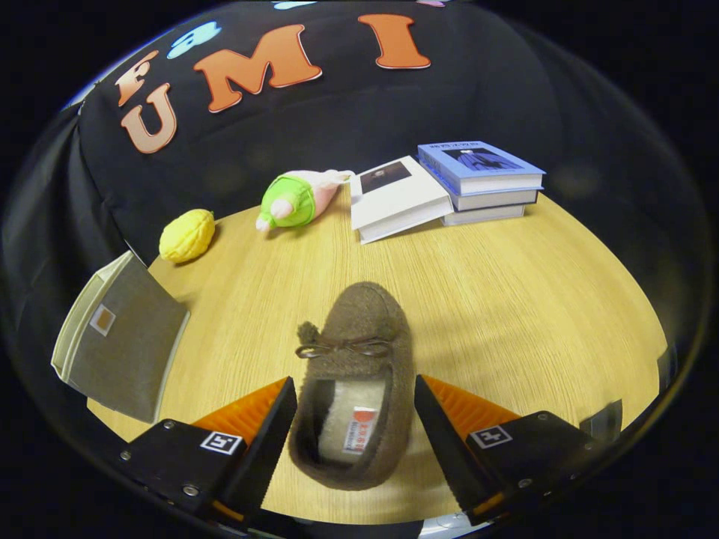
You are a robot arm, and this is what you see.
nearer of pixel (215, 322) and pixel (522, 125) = pixel (215, 322)
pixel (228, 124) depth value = 53.9 centimetres
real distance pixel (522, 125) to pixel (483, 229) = 56.6 centimetres
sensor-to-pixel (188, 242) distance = 49.2 centimetres
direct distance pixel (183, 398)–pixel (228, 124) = 79.6 centimetres
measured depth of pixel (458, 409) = 9.3 centimetres
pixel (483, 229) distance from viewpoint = 35.4 centimetres
